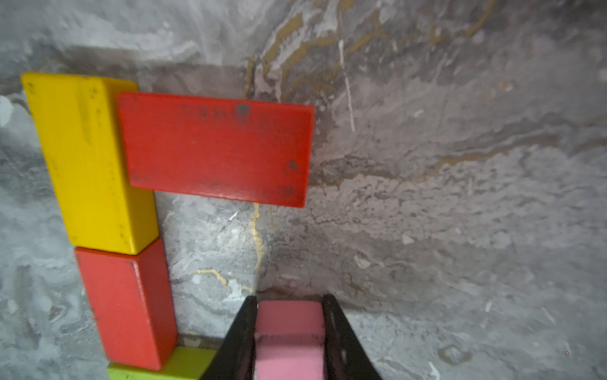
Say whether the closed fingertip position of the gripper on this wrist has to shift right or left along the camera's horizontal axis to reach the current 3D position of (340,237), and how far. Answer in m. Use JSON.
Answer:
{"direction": "right", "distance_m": 0.019}

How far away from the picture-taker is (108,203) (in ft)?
0.256

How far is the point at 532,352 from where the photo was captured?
93 mm

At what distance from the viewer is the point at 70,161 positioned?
74 millimetres

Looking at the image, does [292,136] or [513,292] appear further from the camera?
[513,292]

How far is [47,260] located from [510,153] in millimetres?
210

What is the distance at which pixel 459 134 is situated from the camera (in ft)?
0.231

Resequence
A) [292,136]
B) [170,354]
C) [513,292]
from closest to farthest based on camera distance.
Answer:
[292,136] < [513,292] < [170,354]

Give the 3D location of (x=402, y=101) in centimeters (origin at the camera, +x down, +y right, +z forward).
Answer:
(-2.6, 3.6, 6.9)

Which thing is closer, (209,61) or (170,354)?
(209,61)

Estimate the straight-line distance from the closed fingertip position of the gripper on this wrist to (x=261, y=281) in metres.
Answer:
0.018

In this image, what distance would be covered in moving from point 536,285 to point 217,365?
121mm

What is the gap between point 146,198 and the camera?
0.283 ft

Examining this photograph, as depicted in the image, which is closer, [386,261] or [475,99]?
[475,99]

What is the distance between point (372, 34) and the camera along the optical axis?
6.5cm

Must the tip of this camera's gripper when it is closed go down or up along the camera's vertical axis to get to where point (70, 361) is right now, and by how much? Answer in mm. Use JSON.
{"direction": "down", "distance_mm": 53}

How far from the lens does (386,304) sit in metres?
0.094

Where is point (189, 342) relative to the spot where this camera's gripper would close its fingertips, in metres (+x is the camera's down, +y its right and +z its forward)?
(0.029, -0.057, 0.022)

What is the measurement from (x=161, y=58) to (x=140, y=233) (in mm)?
62

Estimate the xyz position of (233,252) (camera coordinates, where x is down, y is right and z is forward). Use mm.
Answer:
(27, -26, 95)

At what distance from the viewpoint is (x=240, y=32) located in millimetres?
69

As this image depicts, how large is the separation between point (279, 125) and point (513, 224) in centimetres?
9.1

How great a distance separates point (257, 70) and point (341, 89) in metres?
0.029

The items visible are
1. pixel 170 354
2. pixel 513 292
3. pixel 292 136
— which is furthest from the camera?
pixel 170 354

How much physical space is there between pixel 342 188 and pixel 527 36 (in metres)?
0.066

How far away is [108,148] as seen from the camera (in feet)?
0.233

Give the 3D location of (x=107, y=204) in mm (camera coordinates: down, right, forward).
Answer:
(6, -68, 78)
